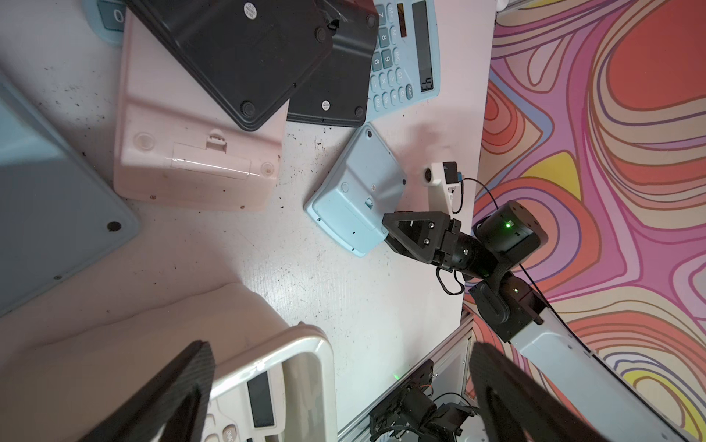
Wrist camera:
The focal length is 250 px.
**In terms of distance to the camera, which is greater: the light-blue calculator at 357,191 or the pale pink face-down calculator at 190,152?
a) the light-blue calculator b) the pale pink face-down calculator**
a) the light-blue calculator

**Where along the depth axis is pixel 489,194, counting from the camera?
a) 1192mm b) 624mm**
b) 624mm

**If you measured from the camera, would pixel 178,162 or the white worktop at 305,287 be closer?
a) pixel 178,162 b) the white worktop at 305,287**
a) pixel 178,162

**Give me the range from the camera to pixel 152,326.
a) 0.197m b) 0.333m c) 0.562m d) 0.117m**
a) 0.197m

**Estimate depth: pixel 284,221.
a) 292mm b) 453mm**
a) 292mm

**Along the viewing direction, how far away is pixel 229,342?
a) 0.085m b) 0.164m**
b) 0.164m

